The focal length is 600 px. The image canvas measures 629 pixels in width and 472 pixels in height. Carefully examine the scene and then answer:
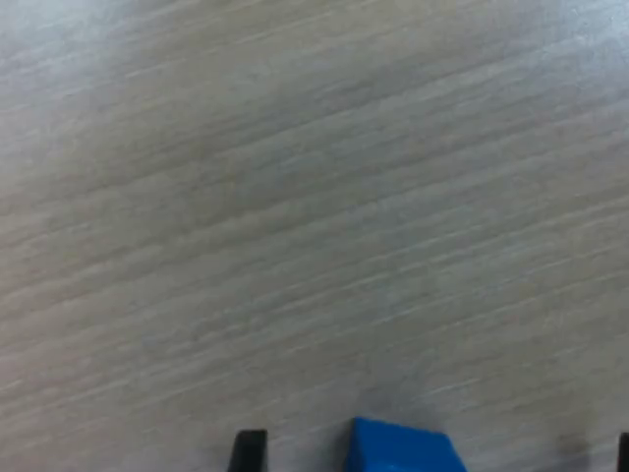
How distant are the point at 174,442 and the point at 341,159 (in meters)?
0.09

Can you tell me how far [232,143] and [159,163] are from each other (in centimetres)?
1.9

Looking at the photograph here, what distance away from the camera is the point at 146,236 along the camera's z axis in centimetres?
15.3

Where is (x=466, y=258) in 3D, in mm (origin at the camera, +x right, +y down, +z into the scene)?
(39, 5, 155)

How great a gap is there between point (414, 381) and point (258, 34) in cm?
9.6

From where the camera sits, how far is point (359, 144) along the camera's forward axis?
0.15 m

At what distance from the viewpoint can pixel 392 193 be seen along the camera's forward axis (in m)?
0.15

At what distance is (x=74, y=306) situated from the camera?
154 mm

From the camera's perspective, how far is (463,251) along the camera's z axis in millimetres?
155

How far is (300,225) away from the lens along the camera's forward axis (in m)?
0.15

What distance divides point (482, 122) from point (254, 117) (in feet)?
0.19

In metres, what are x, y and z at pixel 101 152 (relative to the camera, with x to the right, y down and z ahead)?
(-0.053, -0.021, 0.150)

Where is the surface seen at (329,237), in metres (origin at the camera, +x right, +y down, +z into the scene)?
(0.004, 0.000, 0.154)

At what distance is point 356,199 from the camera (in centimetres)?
15.3

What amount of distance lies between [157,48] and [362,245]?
0.07m

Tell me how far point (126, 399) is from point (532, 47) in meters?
0.14

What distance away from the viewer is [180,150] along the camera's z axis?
151mm

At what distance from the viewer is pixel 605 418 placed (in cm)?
16.0
